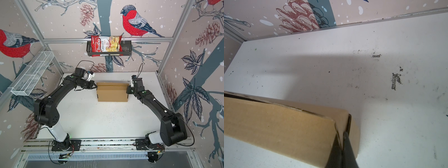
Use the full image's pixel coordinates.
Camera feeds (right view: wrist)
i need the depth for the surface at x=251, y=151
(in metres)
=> I'd estimate 0.321 metres.
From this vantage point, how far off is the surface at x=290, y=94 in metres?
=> It's 0.352 metres away.
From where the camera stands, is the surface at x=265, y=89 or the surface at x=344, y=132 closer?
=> Pretty sure it's the surface at x=344, y=132.
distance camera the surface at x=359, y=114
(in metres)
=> Roughly 0.251 metres.
